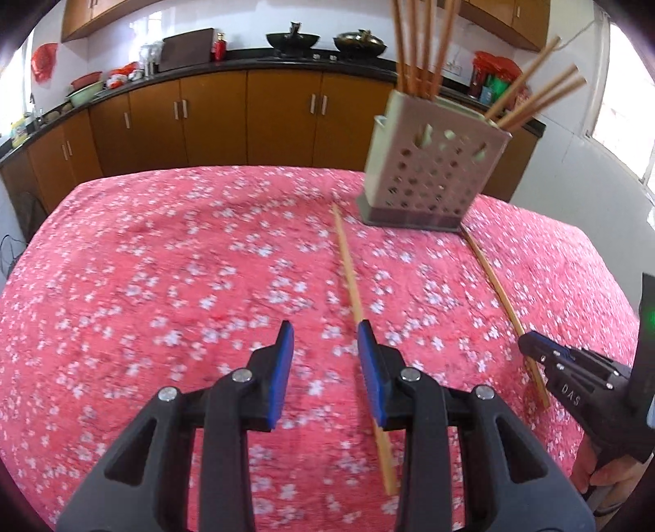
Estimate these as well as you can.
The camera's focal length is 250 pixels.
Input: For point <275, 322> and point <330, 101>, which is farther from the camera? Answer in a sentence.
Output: For point <275, 322> versus point <330, 101>, the deeper object is point <330, 101>.
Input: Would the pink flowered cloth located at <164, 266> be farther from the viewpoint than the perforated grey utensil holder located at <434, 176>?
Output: no
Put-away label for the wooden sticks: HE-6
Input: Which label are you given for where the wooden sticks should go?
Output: The wooden sticks should go to HE-6.
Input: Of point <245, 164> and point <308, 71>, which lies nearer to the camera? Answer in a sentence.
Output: Of point <245, 164> and point <308, 71>, the one in front from the camera's view is point <308, 71>.
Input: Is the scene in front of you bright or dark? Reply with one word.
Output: Bright
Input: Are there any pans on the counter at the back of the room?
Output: Yes, there are pans on the back counter.
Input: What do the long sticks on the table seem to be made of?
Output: Light-coloured wood
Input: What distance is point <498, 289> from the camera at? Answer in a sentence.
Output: Along the camera's viewing axis, point <498, 289> is 22.1 centimeters out.
